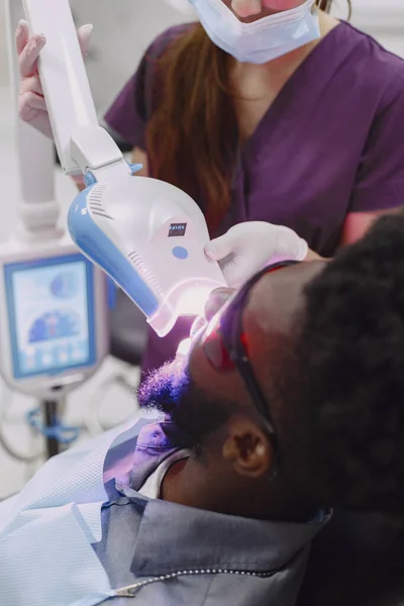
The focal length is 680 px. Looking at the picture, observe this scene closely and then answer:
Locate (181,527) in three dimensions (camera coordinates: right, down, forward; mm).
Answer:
(-22, 241, 730)

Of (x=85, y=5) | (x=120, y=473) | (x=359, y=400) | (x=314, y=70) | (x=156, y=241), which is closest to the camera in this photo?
(x=359, y=400)

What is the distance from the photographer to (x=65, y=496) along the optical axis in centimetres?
89

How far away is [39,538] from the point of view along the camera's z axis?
0.80 meters

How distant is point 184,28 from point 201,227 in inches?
22.1

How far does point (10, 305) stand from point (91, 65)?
1363 mm

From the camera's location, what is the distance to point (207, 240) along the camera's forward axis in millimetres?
785

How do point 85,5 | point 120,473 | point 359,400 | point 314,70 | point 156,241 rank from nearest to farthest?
point 359,400
point 156,241
point 120,473
point 314,70
point 85,5

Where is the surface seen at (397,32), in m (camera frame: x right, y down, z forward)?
(0.62, -0.86, 2.18)

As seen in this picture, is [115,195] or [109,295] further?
[109,295]

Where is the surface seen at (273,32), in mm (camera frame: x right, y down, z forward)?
(107, -405, 1022)

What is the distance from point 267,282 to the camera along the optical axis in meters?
0.69

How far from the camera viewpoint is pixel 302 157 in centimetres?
109

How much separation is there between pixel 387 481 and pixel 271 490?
0.15m

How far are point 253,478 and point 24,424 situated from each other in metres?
1.31

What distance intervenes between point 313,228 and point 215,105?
26 cm

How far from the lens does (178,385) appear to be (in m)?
0.73

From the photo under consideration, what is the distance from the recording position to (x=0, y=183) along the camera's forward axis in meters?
2.73

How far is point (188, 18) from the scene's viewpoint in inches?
70.2

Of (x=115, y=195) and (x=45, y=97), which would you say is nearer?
(x=115, y=195)

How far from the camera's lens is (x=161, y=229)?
736mm

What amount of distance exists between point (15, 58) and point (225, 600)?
32.2 inches

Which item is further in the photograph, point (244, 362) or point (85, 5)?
point (85, 5)
